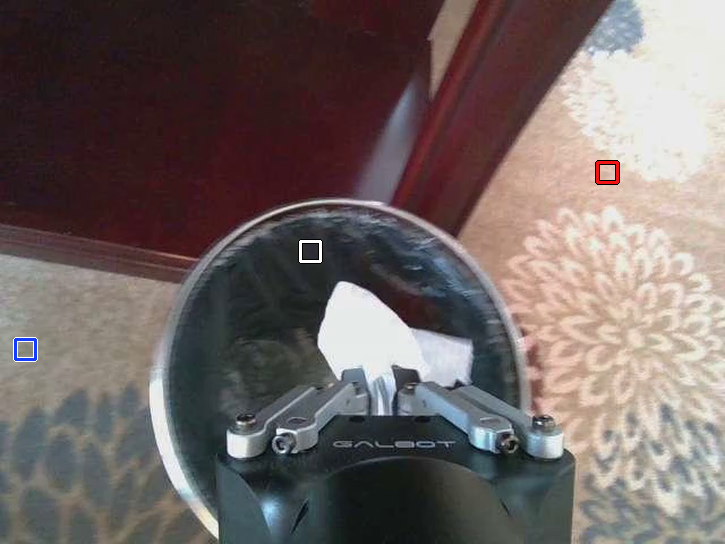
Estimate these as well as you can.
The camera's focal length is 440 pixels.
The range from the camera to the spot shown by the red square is 0.800m.
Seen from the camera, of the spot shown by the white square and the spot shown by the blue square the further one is the spot shown by the blue square.
